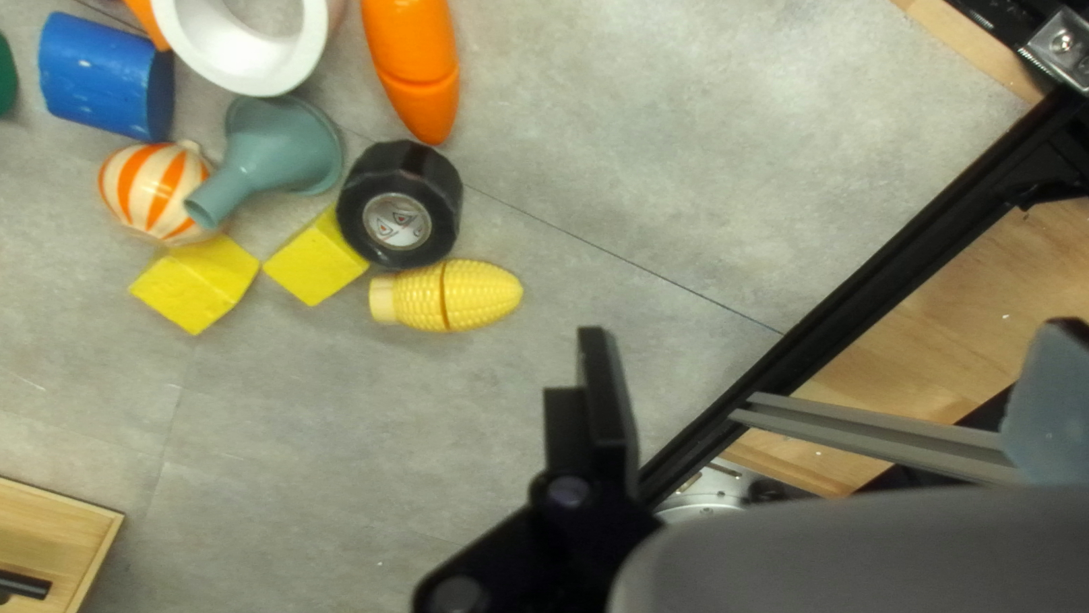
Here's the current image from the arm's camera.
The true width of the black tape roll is 54 millimetres.
